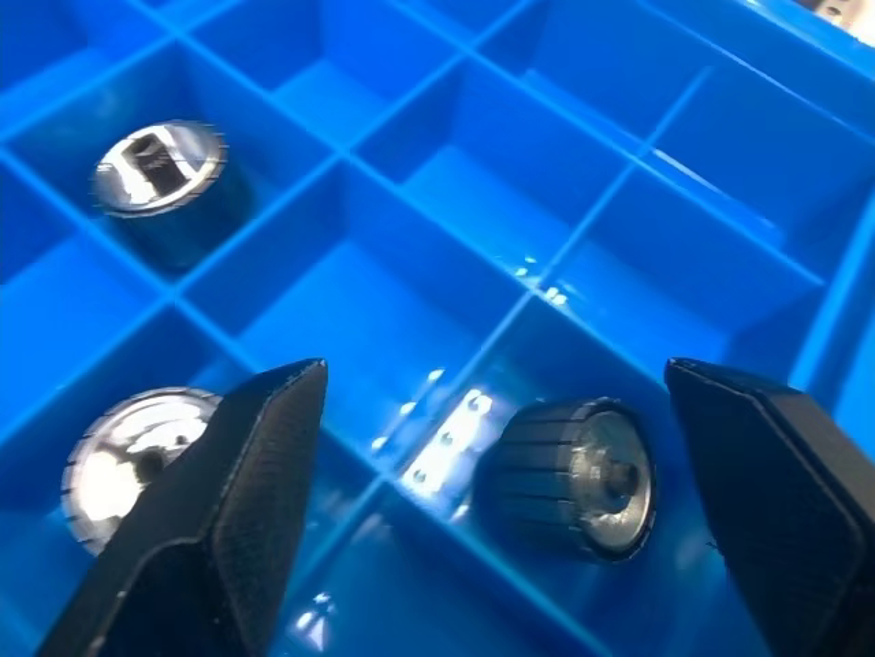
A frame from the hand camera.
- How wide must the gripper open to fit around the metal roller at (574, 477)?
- approximately 4.0 centimetres
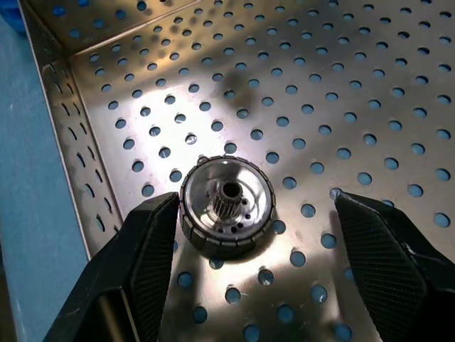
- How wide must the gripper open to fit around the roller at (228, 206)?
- approximately 3.5 centimetres
